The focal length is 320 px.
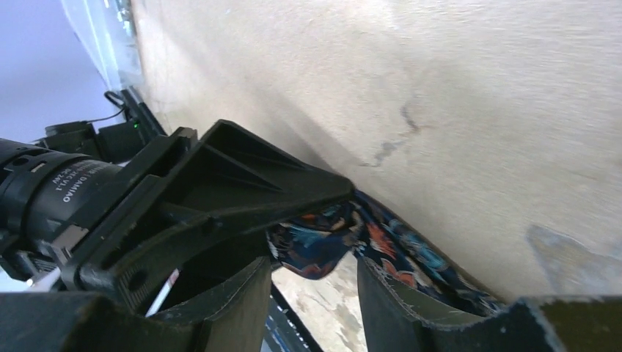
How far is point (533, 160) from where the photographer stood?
0.340 ft

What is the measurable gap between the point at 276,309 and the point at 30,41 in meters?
0.674

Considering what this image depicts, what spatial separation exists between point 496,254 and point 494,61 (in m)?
0.074

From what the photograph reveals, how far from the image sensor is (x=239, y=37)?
0.710 ft

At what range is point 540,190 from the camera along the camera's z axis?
105 mm

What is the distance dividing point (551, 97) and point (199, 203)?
13.9cm

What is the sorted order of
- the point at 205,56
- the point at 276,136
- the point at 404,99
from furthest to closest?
the point at 205,56
the point at 276,136
the point at 404,99

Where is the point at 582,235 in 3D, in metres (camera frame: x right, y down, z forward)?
(0.085, 0.018, 0.101)

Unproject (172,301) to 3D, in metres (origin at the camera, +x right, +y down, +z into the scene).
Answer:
(-0.072, 0.061, 0.157)

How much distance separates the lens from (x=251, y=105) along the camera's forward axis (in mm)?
238

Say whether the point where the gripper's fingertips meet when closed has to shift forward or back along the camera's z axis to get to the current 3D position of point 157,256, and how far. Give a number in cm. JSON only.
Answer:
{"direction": "back", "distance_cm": 3.2}

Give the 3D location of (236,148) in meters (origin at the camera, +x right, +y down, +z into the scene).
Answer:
(-0.044, -0.017, 0.174)

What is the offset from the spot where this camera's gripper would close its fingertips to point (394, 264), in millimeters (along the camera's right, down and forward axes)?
(42, 7, 17)

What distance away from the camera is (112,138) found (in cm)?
49.1

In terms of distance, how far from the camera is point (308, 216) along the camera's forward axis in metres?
0.170

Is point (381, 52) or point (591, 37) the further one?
point (381, 52)

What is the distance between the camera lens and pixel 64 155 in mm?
159

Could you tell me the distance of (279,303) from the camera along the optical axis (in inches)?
13.92

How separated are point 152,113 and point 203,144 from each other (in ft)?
1.340

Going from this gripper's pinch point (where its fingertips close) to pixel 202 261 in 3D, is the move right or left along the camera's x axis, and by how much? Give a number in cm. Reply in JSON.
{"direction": "left", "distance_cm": 6.0}

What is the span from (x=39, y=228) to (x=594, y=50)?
20.9cm

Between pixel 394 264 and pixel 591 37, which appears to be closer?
pixel 591 37

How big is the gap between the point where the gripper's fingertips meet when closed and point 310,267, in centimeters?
2.9

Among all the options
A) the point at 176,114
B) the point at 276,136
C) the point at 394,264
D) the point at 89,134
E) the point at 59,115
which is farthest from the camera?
the point at 59,115

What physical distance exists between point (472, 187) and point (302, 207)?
77mm

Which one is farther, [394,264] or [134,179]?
[394,264]

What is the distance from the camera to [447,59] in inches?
4.47
